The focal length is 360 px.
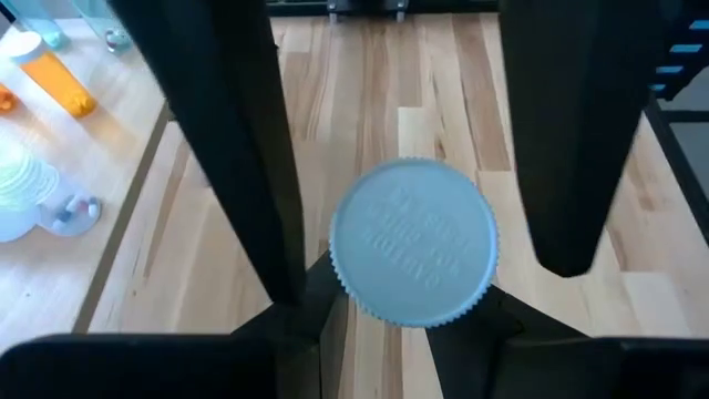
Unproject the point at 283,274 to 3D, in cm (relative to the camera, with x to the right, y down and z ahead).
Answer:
(-1.4, 1.3, 6.6)

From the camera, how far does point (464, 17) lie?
56.7 centimetres

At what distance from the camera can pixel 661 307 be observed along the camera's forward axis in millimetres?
339

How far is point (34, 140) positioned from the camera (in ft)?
0.934

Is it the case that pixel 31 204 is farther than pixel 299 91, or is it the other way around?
pixel 299 91

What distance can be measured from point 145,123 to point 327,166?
0.203 meters

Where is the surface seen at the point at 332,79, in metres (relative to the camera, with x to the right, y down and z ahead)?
(-0.034, -0.176, 0.513)

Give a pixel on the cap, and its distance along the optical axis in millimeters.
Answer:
(413, 239), 64 millimeters

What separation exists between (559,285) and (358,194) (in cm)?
36.3

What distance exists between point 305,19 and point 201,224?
1.252 ft

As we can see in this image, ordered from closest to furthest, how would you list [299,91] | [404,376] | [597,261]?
[404,376] → [597,261] → [299,91]

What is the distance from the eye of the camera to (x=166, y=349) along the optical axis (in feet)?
0.112

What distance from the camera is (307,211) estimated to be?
16.16 inches

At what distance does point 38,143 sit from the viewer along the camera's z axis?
28.3 cm

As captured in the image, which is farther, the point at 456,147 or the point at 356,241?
the point at 456,147

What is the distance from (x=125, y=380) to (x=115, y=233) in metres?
0.254

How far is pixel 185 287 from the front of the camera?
1.221ft

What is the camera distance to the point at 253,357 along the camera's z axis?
0.112 ft
